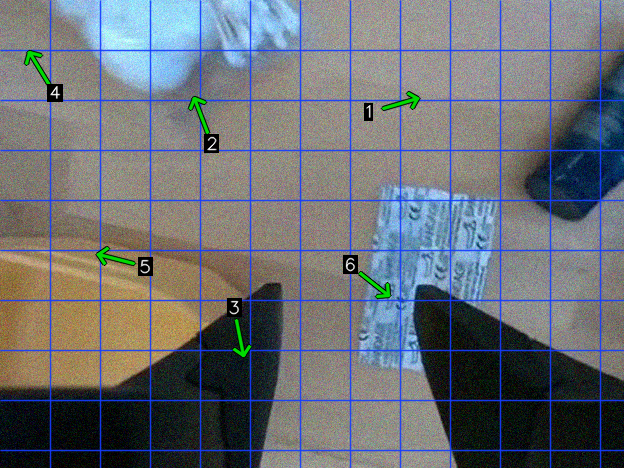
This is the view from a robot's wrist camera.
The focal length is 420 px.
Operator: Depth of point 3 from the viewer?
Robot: 6.8cm
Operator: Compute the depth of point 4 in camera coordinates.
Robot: 20.9cm
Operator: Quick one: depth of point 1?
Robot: 19.4cm
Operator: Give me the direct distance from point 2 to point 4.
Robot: 8.8cm
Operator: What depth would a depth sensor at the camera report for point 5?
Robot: 18.4cm
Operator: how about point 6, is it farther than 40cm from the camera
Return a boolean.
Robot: false
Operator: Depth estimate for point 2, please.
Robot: 20.4cm
